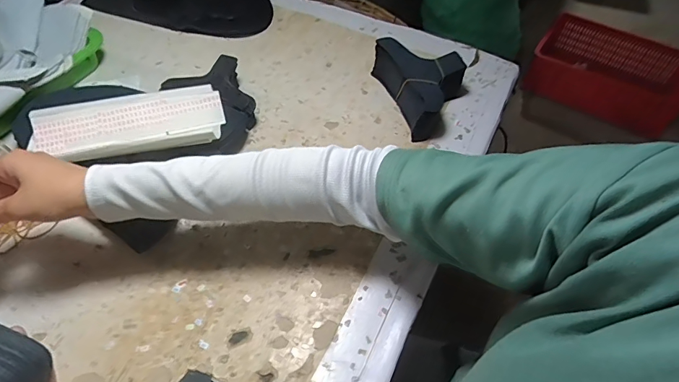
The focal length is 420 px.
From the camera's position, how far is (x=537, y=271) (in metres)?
0.256

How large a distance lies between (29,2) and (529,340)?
28.47 inches

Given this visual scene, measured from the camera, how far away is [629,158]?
0.737 feet

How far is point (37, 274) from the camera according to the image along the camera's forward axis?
42.1 cm

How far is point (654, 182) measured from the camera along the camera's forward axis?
0.660ft

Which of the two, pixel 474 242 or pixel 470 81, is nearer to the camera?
pixel 474 242

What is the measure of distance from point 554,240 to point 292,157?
0.217m

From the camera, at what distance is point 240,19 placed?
0.691m

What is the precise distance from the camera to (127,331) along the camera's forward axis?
39.2 centimetres

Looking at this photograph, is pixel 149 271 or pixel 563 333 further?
pixel 149 271

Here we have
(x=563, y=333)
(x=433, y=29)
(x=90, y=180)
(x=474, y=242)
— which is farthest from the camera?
(x=433, y=29)

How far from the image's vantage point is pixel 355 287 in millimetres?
420

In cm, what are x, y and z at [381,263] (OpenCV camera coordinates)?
(4.4, 7.5, 43.6)

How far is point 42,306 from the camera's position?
1.319 ft

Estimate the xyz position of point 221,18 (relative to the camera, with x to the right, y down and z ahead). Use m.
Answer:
(-0.188, -0.275, 0.667)

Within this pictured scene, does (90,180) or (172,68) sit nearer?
(90,180)

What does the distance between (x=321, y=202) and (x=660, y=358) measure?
9.79 inches

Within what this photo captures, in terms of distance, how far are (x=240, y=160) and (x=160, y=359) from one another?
0.192 m

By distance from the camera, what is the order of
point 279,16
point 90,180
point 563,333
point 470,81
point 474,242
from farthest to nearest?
1. point 279,16
2. point 470,81
3. point 90,180
4. point 474,242
5. point 563,333

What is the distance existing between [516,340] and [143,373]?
12.20 inches

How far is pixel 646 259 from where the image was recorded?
0.192m

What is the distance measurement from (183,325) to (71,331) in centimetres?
10.1

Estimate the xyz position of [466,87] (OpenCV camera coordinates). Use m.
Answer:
(0.181, -0.148, 0.593)
